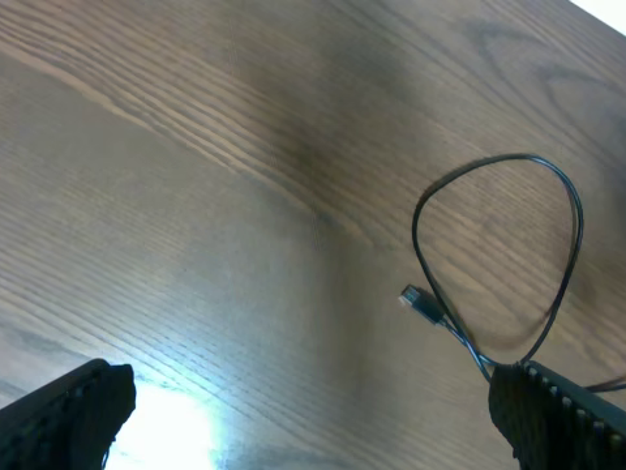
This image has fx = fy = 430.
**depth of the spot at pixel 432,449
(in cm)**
38.3 centimetres

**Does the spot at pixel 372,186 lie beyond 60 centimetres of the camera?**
No

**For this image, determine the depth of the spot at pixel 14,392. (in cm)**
33.1 centimetres

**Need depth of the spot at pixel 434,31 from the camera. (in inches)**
17.0 inches

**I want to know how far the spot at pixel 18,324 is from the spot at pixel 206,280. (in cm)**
15.0 centimetres

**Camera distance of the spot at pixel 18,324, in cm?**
33.7 centimetres

